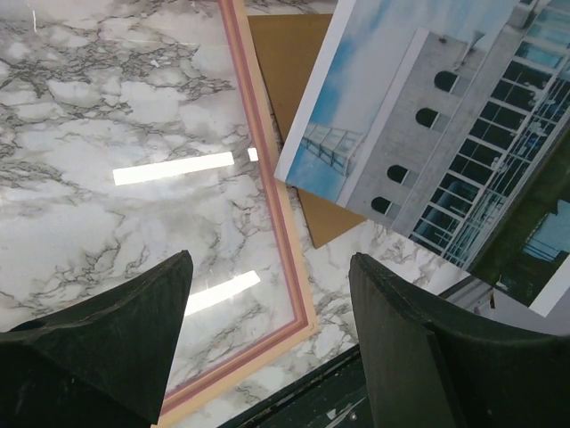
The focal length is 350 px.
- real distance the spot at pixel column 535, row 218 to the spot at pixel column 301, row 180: 0.223 meters
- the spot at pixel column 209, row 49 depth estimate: 0.390 meters
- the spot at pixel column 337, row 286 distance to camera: 0.506 meters
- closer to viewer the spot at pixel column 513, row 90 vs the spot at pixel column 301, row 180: The spot at pixel column 513, row 90
